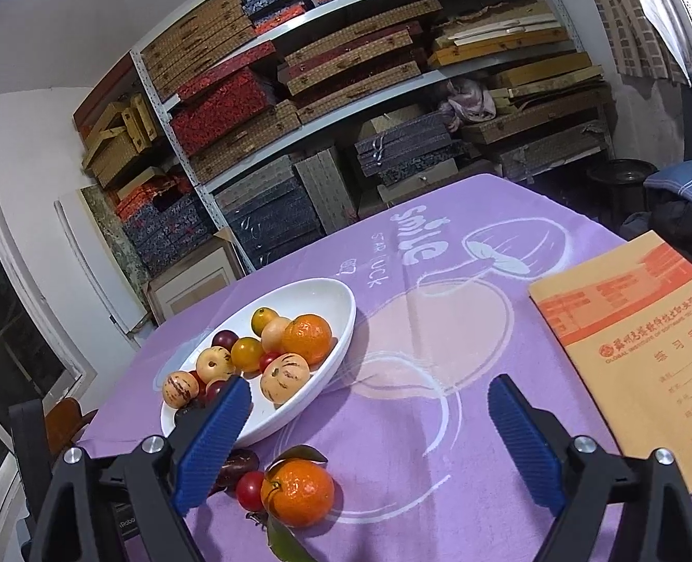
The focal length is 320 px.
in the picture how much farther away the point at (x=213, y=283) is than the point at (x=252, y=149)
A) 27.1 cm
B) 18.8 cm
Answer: B
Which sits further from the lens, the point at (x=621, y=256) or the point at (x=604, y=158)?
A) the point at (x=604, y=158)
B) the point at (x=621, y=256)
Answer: A
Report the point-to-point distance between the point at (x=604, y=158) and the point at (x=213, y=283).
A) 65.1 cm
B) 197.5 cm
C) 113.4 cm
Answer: B
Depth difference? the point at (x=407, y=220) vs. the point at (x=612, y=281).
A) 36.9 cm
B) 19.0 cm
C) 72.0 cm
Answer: A
